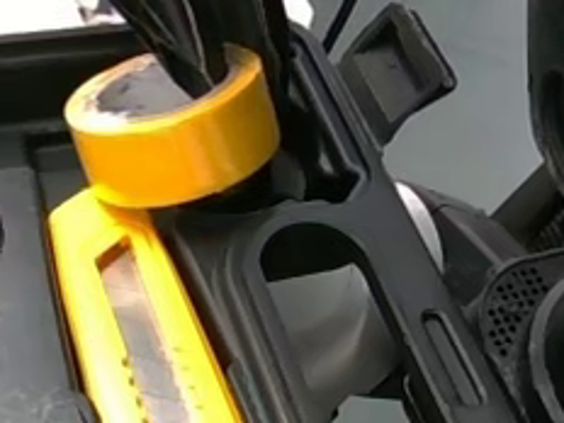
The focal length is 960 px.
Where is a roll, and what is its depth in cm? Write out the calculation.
Location: (171, 125)
Edge pixels: (79, 153), (271, 100)
Size in the image = √((271 − 79)² + (153 − 100)²) = 199 px
True size ≈ 4.5 cm
Depth = focal length × true size / size in the image = 960 × 4.5 / 199 = 21.7 cm
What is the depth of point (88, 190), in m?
0.233
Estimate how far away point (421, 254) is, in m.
0.227
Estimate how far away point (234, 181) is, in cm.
21.6
